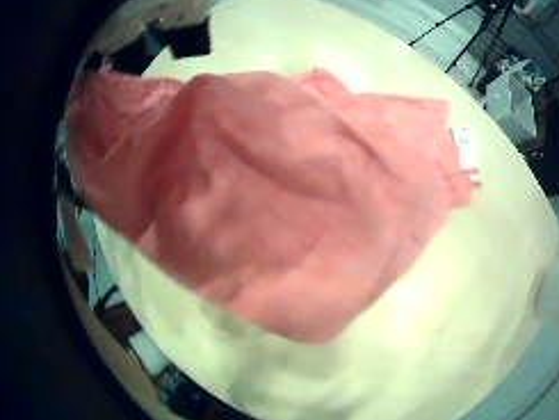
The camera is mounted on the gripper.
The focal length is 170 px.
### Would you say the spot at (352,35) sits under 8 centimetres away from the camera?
No.

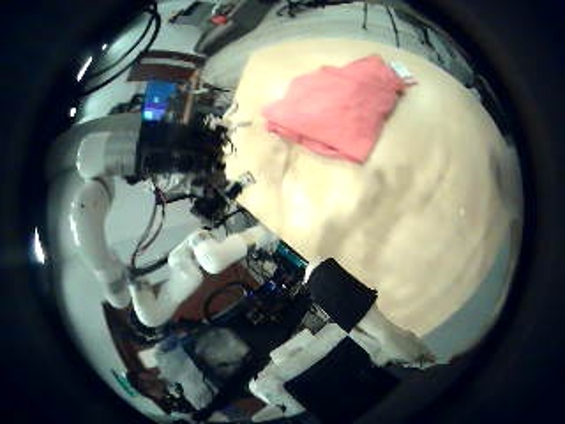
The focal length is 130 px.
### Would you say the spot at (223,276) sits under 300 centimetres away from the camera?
Yes.

